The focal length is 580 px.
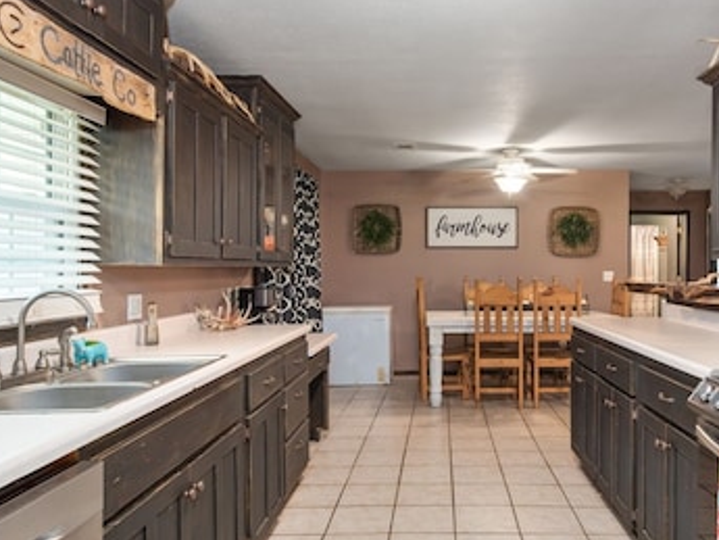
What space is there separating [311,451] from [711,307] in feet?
8.64

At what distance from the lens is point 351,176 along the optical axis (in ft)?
22.1

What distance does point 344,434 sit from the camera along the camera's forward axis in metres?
4.32

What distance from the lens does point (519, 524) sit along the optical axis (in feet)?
8.93

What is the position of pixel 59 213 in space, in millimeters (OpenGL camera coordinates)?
(-1086, 208, -2318)

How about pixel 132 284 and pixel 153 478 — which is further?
pixel 132 284

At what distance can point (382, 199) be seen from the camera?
6.69 m

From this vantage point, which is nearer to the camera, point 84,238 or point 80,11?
point 80,11

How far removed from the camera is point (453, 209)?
6594mm

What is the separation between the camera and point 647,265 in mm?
7941

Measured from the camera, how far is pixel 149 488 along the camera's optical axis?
161cm

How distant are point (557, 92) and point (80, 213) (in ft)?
9.02

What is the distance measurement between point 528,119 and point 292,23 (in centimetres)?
219

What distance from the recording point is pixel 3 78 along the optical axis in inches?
66.8

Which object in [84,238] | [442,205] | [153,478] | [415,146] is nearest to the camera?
[153,478]

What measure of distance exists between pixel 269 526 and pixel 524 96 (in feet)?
9.45

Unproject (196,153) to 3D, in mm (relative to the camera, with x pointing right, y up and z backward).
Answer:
(-708, 525, -2735)

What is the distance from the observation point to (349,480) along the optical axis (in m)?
3.38

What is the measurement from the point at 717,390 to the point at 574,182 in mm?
5244

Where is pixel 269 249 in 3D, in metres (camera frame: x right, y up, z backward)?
(-0.54, 0.13, -3.81)

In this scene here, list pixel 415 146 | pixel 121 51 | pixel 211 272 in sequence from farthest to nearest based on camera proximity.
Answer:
pixel 415 146 → pixel 211 272 → pixel 121 51

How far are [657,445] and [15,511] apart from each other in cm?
205

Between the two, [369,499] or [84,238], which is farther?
[369,499]
